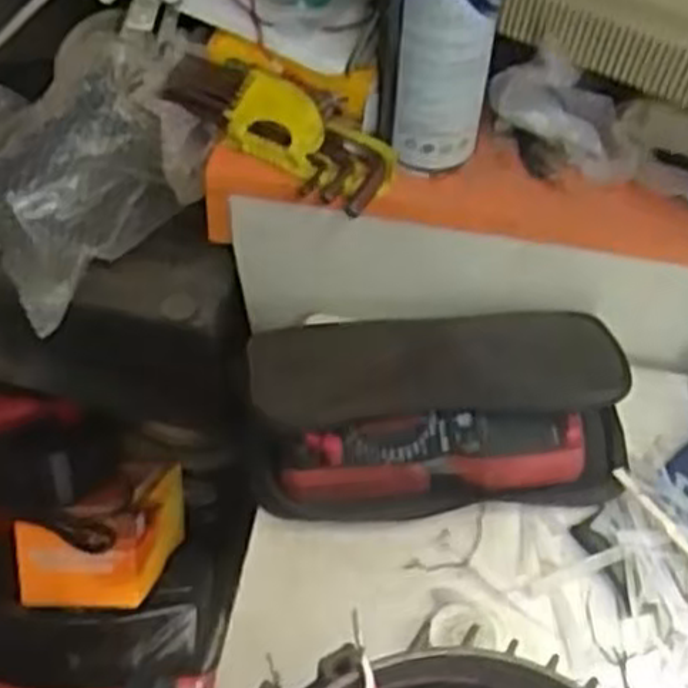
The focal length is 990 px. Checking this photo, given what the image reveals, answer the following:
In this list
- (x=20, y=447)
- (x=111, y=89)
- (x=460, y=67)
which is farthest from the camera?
(x=20, y=447)

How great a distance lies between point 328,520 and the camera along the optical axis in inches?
23.95

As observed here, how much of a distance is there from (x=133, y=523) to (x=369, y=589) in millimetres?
304

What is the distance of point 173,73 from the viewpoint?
0.658 metres

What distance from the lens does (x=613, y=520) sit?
61.3cm

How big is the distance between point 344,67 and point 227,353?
0.778ft

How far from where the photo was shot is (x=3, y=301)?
2.508 feet

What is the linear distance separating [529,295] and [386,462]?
0.157 metres

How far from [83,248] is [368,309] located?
0.202 m

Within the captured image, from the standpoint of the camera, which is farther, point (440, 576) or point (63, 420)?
point (63, 420)

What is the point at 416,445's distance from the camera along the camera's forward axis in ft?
1.990

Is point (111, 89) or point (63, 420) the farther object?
point (63, 420)

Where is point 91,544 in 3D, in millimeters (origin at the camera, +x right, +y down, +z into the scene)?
(-205, 163, 820)

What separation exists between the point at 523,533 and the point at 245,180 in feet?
0.939

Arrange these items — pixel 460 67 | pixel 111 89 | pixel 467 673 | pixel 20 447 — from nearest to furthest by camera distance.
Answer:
pixel 467 673 < pixel 460 67 < pixel 111 89 < pixel 20 447

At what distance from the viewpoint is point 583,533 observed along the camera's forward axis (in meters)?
0.612

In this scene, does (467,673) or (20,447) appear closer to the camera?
(467,673)

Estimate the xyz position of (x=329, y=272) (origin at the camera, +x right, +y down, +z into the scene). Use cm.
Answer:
(-1.0, -4.9, 68.0)

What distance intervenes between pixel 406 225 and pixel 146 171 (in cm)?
19.0

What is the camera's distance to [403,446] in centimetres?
60.7

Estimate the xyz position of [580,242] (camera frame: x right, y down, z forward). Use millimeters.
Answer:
(152, -65, 634)

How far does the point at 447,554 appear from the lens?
0.607 metres

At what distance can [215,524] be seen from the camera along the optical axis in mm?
1043
